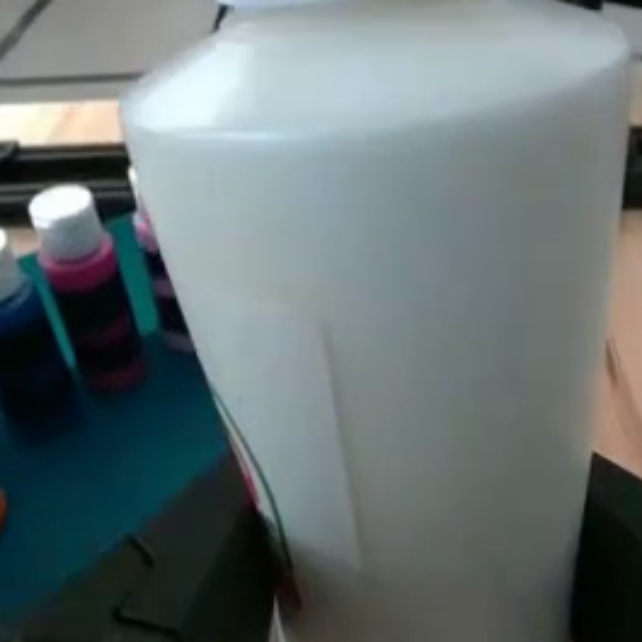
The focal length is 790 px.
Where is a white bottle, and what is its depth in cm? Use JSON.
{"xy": [376, 144], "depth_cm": 5.8}
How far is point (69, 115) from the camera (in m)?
0.617
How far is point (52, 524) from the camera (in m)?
0.335
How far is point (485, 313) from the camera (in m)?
0.066
